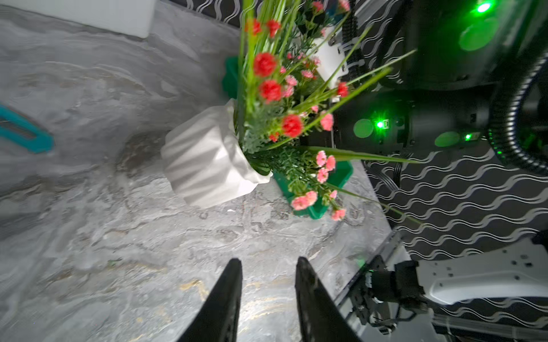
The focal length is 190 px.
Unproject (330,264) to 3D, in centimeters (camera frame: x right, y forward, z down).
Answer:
(14.3, 45.3, 22.9)

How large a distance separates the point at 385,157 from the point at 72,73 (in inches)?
16.64

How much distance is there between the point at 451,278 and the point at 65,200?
2.089 feet

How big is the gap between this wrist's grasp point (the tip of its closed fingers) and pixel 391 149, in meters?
0.15

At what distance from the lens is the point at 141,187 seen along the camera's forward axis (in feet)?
0.92

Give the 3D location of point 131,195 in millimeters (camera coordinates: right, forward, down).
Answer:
(-195, 270, 45)

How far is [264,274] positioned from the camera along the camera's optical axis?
34.5cm

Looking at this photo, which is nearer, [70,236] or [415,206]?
[70,236]

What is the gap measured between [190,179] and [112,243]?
0.16 metres

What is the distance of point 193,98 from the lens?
0.39m

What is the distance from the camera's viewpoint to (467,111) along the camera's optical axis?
143mm

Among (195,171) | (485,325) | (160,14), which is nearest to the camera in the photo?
(195,171)

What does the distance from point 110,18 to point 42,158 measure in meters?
0.23

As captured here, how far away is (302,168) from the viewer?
6.21 inches

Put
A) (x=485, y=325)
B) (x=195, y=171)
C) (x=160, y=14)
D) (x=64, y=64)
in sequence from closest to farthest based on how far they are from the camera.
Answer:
1. (x=195, y=171)
2. (x=64, y=64)
3. (x=160, y=14)
4. (x=485, y=325)

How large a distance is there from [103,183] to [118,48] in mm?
228

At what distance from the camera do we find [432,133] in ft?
0.51

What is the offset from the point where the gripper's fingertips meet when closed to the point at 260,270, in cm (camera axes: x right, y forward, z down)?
(-1.7, 24.9, 13.2)

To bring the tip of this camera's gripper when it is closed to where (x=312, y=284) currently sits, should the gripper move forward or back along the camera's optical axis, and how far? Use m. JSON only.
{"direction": "back", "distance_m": 0.022}

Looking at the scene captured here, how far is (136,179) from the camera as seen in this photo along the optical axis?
28.0cm

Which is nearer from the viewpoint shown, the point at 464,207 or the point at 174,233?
the point at 174,233

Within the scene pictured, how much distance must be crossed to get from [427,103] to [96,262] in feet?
1.22

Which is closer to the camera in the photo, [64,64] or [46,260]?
[46,260]

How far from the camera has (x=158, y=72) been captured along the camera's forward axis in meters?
0.36

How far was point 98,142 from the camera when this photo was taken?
269 millimetres

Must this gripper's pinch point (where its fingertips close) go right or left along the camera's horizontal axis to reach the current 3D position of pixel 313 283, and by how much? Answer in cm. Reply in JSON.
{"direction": "right", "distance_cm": 1.7}

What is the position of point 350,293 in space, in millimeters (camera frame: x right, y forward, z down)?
(191, 454, 293)
